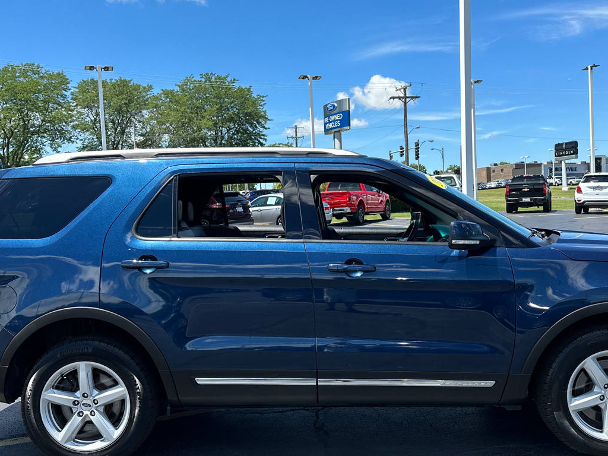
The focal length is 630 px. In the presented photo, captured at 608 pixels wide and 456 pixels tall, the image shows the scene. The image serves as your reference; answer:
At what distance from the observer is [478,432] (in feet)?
13.2

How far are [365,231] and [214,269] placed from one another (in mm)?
1091

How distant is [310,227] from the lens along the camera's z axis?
3618 mm

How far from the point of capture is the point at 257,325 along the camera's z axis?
138 inches

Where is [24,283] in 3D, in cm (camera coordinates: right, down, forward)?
(-160, 32, 365)

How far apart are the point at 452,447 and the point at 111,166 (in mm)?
2694

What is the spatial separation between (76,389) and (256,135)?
51.6m

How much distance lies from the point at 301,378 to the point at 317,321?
0.34m

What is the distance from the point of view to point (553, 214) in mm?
26949

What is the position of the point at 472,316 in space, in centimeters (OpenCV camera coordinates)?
(93, 49, 344)

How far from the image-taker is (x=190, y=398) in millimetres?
3603

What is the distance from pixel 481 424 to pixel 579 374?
903mm

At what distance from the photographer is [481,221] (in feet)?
11.8

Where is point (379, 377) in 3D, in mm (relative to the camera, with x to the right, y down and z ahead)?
(418, 828, 3475)

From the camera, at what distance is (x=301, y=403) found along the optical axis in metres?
3.59

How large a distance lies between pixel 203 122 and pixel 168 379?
163 feet

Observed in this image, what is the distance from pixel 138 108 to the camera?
54.7 meters

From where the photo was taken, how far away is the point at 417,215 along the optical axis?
14.3 feet
